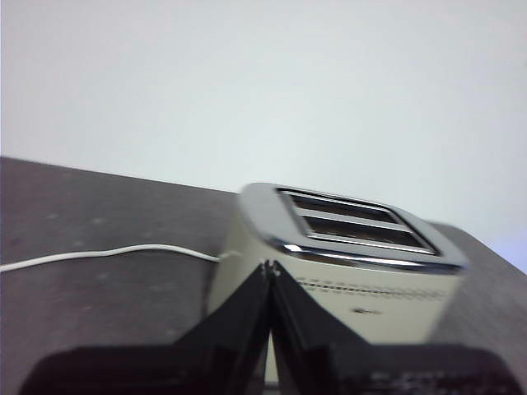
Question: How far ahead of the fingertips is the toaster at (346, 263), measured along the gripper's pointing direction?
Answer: 6.8 inches

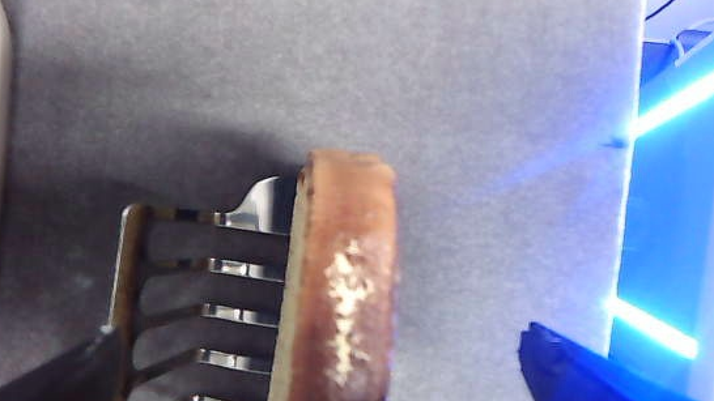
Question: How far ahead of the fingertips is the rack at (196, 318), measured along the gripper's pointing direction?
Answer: 4.0 inches

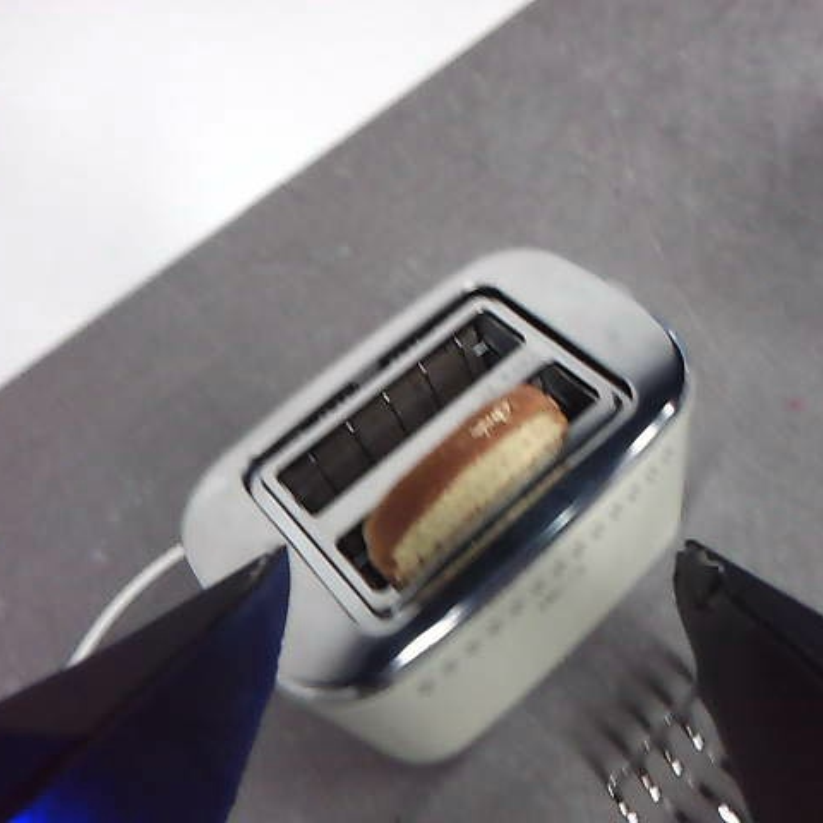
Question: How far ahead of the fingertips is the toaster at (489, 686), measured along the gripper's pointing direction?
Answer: 8.7 inches

